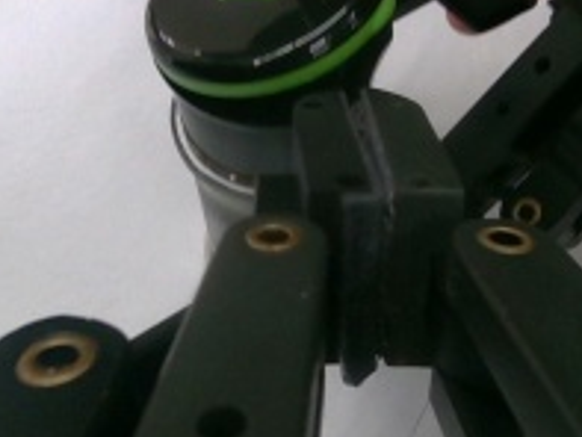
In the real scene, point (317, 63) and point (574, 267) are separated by 47 mm, point to point.
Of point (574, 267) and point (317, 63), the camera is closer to point (574, 267).
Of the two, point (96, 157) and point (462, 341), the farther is point (96, 157).
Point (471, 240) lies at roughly 79 mm from the camera.
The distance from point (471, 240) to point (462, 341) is 13 mm.
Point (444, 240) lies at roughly 85 mm from the camera.
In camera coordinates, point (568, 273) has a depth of 73 mm.
